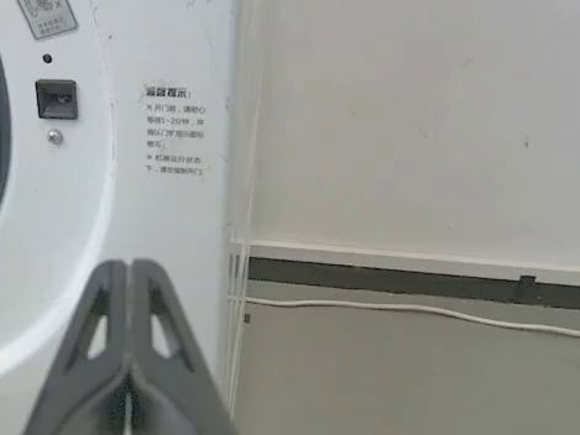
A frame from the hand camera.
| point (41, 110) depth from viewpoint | 330 mm |
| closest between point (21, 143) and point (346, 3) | Point (21, 143) |
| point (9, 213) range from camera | 361 mm |
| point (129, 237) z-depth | 344 mm |
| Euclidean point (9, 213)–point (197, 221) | 125 mm |
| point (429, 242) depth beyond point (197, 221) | 587 mm |
